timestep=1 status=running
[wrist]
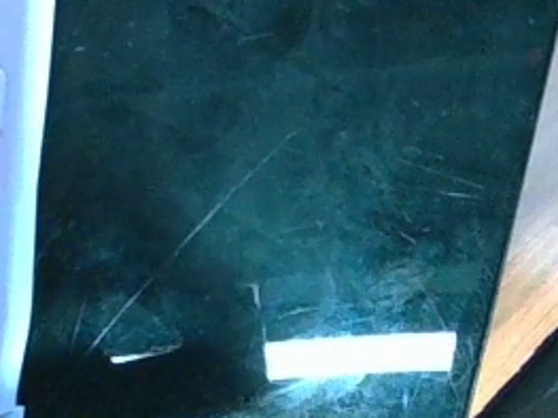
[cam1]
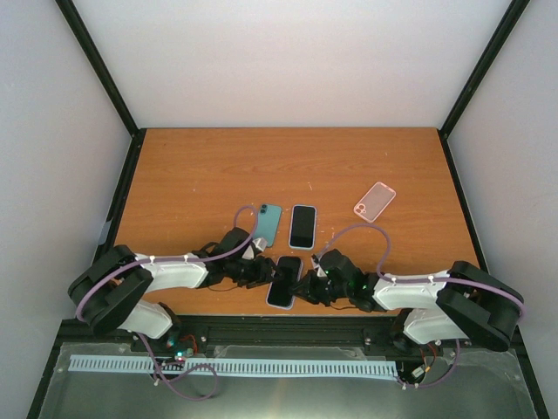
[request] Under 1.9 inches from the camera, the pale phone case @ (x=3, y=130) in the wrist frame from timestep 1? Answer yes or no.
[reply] no
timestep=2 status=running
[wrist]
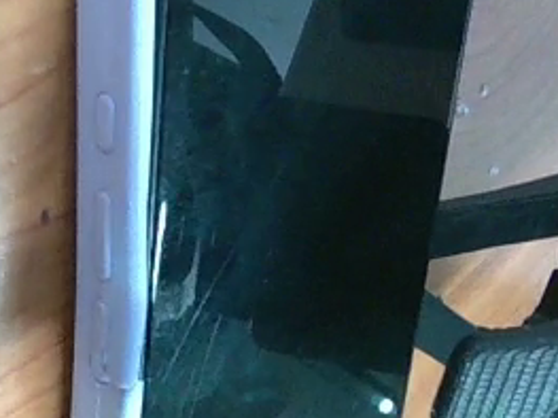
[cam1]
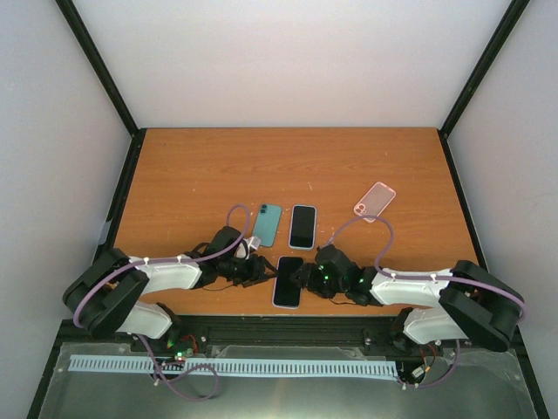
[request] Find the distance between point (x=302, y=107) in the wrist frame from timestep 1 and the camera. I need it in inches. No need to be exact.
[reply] roughly 4 inches
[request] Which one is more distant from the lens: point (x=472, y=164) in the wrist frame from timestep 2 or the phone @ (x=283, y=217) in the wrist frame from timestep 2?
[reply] point (x=472, y=164) in the wrist frame from timestep 2
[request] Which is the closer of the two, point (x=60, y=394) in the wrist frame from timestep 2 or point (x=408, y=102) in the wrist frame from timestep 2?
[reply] point (x=60, y=394) in the wrist frame from timestep 2
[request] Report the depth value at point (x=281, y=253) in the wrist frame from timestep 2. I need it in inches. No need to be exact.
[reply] roughly 5 inches
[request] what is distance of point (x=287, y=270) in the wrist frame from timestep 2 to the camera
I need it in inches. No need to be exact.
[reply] roughly 5 inches
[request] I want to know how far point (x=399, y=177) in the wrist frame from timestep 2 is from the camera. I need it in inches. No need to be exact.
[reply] roughly 5 inches
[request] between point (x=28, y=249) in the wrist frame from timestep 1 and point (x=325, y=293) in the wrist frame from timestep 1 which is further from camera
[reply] point (x=325, y=293) in the wrist frame from timestep 1
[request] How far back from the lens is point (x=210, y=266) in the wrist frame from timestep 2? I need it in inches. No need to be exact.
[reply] roughly 4 inches
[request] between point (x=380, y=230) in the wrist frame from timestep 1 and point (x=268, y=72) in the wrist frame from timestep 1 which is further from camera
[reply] point (x=380, y=230) in the wrist frame from timestep 1
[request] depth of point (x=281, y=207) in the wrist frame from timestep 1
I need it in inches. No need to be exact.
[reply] roughly 4 inches
